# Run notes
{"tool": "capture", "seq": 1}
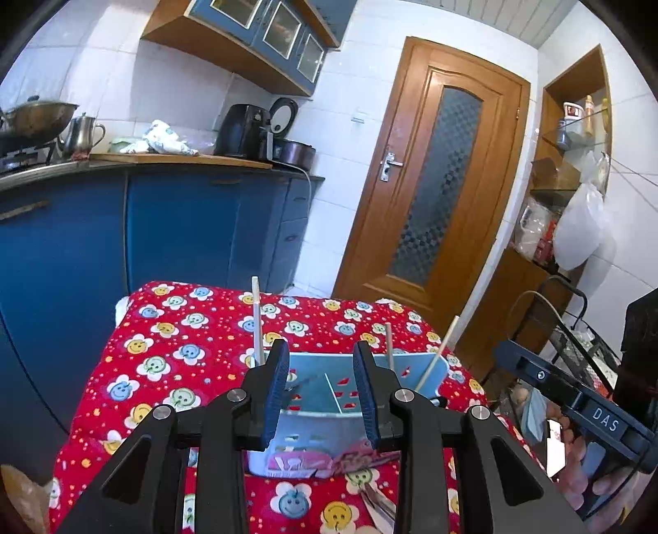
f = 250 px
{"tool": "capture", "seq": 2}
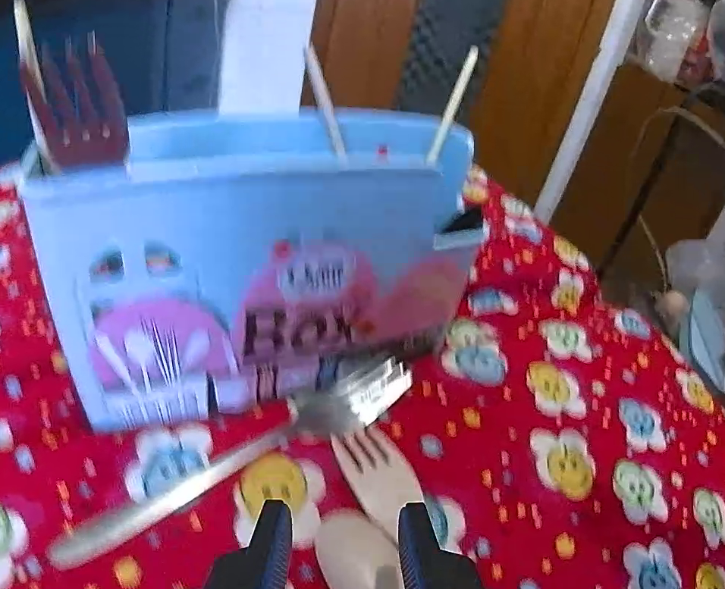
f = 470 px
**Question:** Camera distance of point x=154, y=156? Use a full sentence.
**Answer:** In camera coordinates, point x=154, y=156 has a depth of 17.8 cm.

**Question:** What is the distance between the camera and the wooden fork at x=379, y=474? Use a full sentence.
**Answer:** The wooden fork at x=379, y=474 sits 17.2 cm from the camera.

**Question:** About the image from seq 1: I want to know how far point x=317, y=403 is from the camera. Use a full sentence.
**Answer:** Along the camera's viewing axis, point x=317, y=403 is 22.0 cm out.

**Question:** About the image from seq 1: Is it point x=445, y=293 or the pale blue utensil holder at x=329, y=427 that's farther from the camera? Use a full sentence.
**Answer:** Out of point x=445, y=293 and the pale blue utensil holder at x=329, y=427, the one further from the camera is point x=445, y=293.

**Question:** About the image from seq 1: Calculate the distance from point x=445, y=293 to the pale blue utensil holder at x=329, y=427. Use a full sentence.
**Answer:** The vector from point x=445, y=293 to the pale blue utensil holder at x=329, y=427 has a length of 154.3 cm.

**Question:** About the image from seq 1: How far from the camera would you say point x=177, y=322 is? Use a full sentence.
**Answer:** The camera is separated from point x=177, y=322 by 32.6 cm.

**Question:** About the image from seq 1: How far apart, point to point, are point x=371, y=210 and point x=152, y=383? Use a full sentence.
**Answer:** The Euclidean distance from point x=371, y=210 to point x=152, y=383 measures 143.8 cm.

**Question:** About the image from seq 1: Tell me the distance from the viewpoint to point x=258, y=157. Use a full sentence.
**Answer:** In camera coordinates, point x=258, y=157 has a depth of 109.3 cm.

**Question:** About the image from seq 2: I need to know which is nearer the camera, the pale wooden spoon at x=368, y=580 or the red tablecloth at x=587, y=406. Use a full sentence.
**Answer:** Between the red tablecloth at x=587, y=406 and the pale wooden spoon at x=368, y=580, the nearer to the camera turns out to be the pale wooden spoon.

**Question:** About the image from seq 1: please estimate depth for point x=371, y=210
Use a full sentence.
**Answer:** As far as I can tell, point x=371, y=210 is 146.4 cm from the camera.

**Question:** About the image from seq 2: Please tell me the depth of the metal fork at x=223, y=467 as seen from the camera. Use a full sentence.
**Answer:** The metal fork at x=223, y=467 is at a depth of 16.7 cm.

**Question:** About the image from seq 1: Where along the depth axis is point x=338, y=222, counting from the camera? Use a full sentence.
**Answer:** Seen from the camera, point x=338, y=222 lies at a depth of 157.5 cm.

